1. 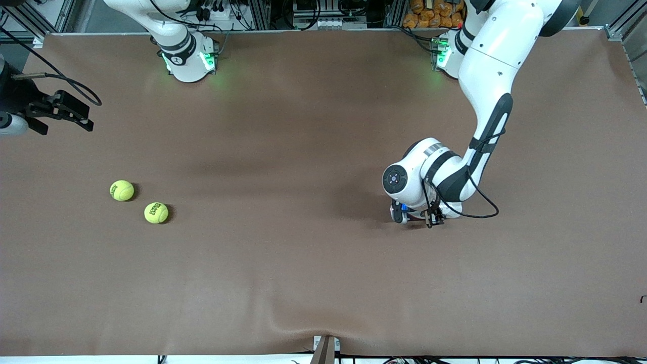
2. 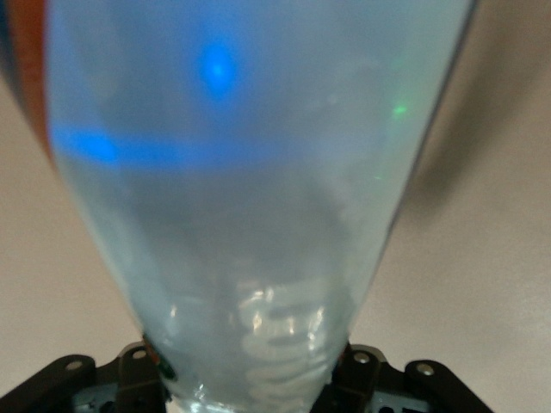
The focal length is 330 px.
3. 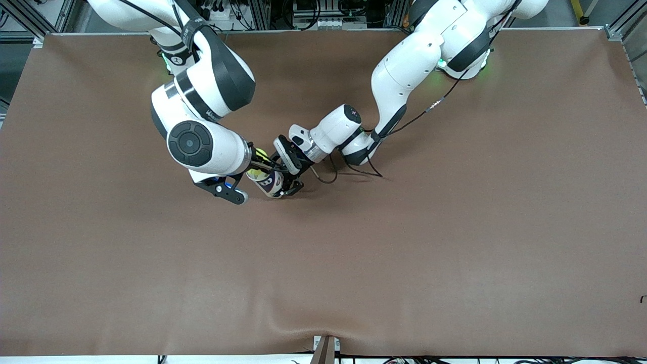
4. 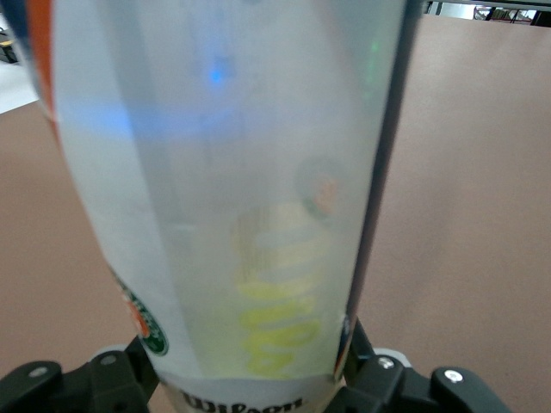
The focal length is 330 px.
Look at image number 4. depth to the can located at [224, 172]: 6 cm
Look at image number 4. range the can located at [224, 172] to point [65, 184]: 34 cm
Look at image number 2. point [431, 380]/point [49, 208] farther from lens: point [49, 208]
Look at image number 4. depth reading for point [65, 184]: 33 cm
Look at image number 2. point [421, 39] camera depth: 9 cm
